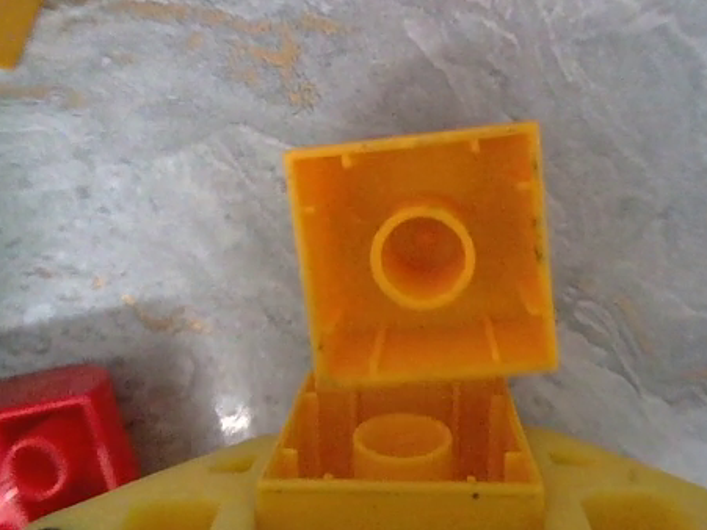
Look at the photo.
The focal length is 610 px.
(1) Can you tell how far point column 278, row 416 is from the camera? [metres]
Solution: 0.109 m.
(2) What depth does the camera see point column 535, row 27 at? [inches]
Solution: Close to 3.5 in.
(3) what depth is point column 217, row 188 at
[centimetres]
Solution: About 10.2 cm from the camera.
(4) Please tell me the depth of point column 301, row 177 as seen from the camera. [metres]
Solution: Close to 0.076 m.
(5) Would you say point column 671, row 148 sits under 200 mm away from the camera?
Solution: yes
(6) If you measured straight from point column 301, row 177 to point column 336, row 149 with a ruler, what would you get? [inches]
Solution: The distance is about 0.2 in.
